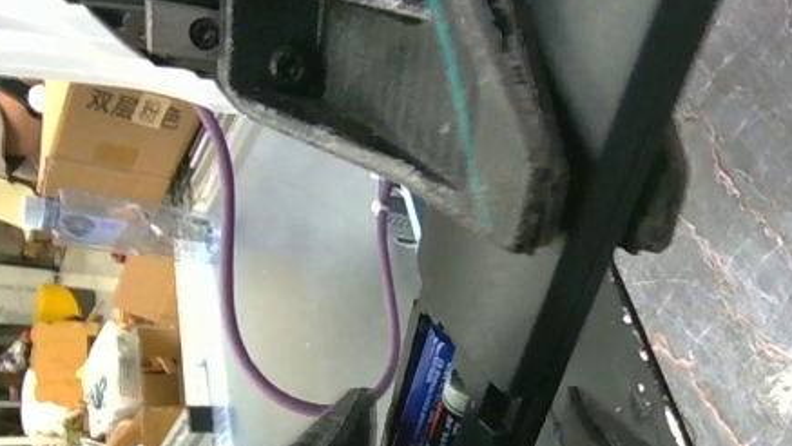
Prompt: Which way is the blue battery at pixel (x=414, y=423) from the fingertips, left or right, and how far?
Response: left: 1.0 centimetres

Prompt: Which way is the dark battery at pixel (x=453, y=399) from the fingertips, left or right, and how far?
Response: left: 0.2 centimetres

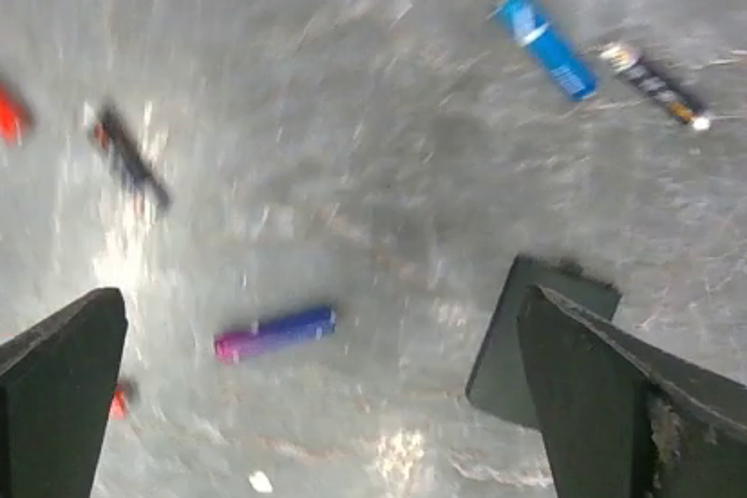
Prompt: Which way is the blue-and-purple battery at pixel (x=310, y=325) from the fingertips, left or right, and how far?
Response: left: 0.4 centimetres

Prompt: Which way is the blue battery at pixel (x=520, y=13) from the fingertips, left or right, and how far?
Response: right: 6.5 centimetres

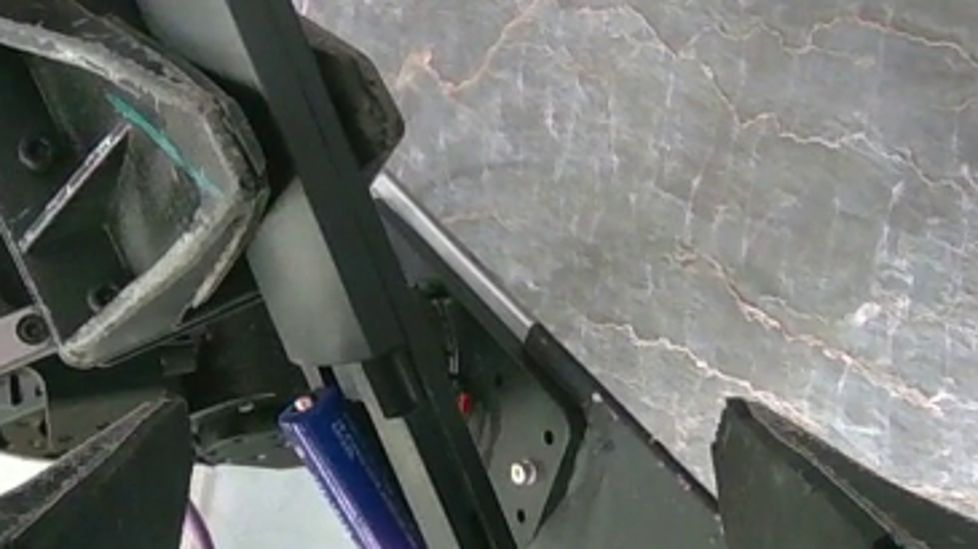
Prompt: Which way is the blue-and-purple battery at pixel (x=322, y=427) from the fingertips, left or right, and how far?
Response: left: 1.9 centimetres

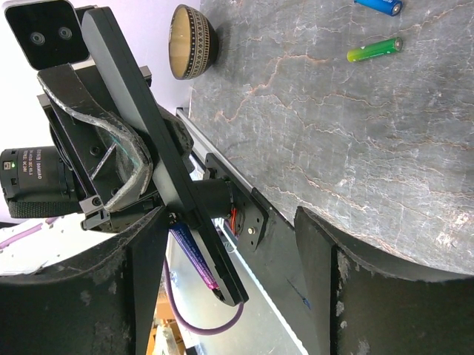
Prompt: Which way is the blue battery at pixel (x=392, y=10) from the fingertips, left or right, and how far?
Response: right: 12.0 centimetres

